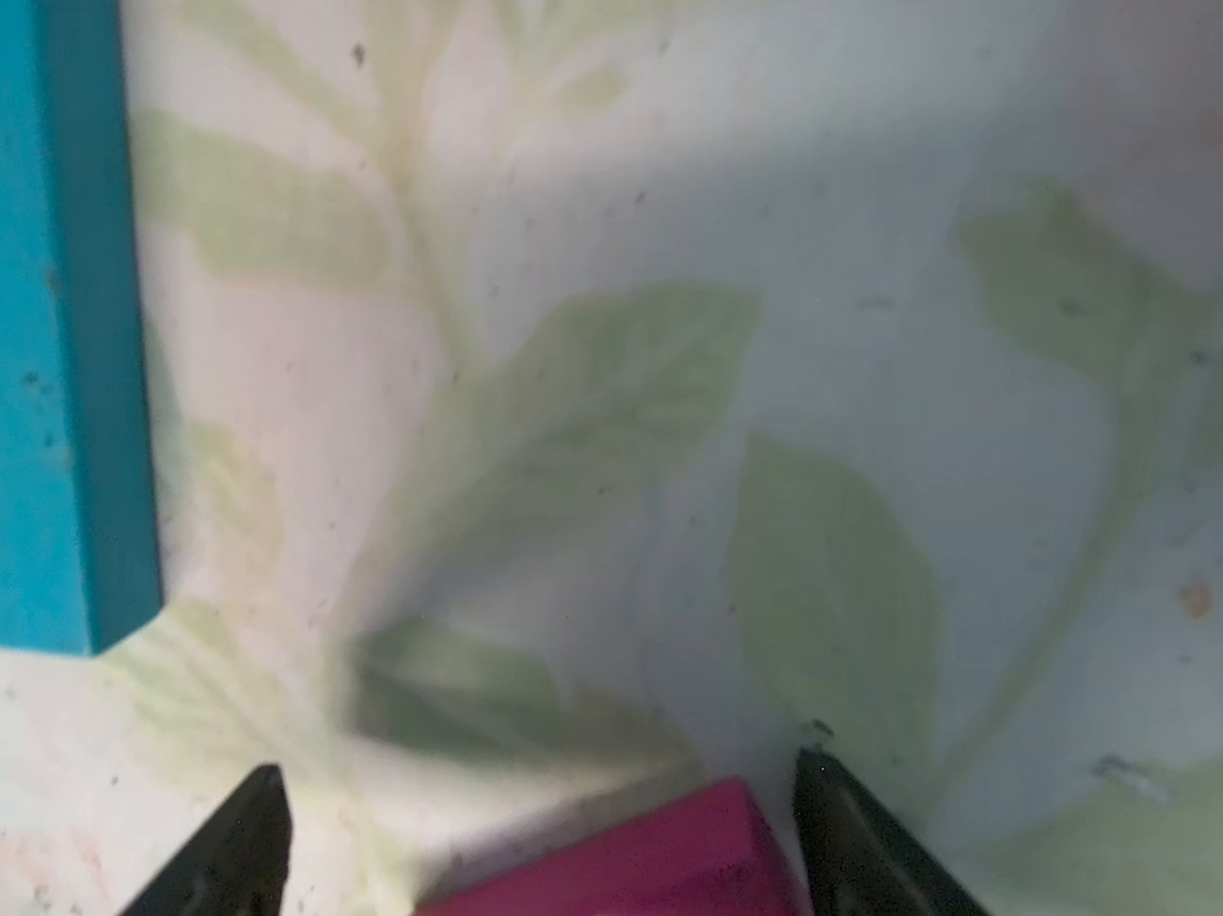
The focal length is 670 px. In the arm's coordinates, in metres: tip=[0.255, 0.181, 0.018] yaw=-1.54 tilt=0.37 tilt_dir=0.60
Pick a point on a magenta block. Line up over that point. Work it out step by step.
Magenta block: at (605, 880)
Going straight down, the gripper lands at: (531, 752)
Gap right in the image ≈ 0.012 m
Gap up in the image ≈ -0.012 m
Image right, in the arm's axes = (cos(yaw), sin(yaw)) = (cos(-1.54), sin(-1.54)) = (0.031, -1.000)
Image up, in the arm's axes = (-sin(yaw), cos(yaw)) = (1.000, 0.031)
Move = gap right * image right + gap up * image up = 0.012 * (0.031, -1.000) + (-0.012) * (1.000, 0.031) = (-0.012, -0.012) m
Target = tip + move = (0.255, 0.181) + (-0.012, -0.012) = (0.243, 0.169) m
Length of the move = sqrt((-0.012)^2 + (-0.012)^2) = 0.017 m
Lined up already (within 0.02 m)? 0.017 < 0.02, so yes
